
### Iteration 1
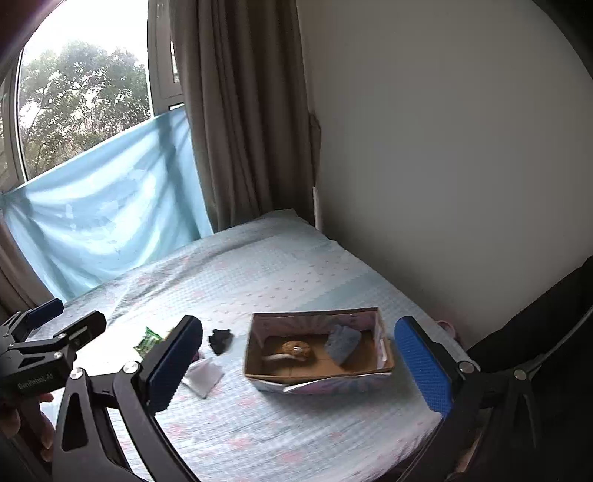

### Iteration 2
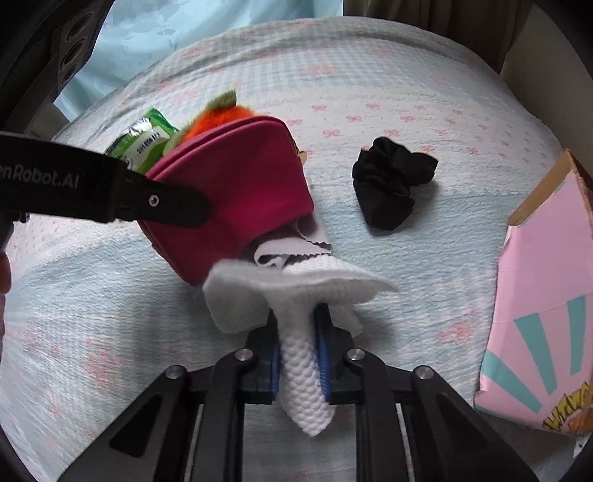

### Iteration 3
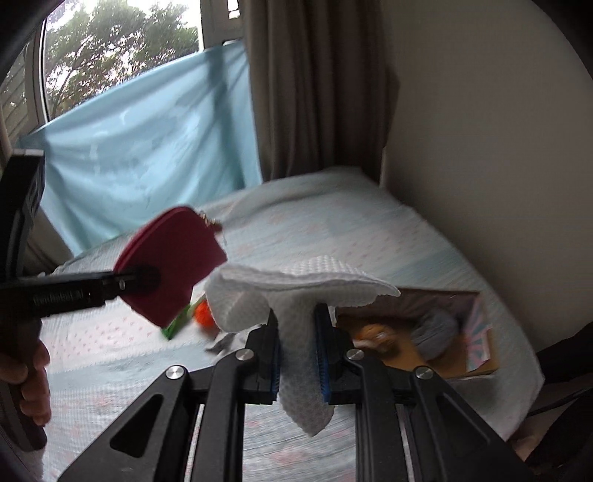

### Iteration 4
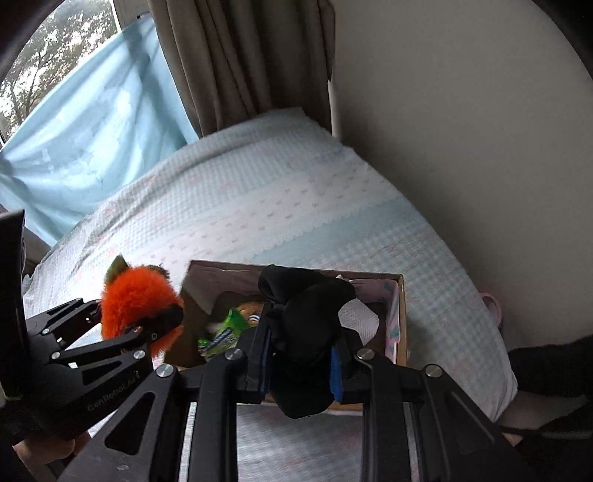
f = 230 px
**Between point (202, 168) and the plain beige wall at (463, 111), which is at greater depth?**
That would be point (202, 168).

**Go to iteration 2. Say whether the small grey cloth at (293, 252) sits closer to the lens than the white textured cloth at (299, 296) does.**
nope

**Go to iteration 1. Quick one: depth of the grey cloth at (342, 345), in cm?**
Maybe 49.1 cm.

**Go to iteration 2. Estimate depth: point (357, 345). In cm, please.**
12.7 cm, roughly.

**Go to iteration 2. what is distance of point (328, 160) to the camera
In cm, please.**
17.7 cm, roughly.

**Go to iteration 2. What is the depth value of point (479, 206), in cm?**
It's roughly 14.9 cm from the lens.

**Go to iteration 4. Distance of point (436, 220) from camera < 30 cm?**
nope

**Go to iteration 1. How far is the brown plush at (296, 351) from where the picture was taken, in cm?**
I'd say 51.8 cm.

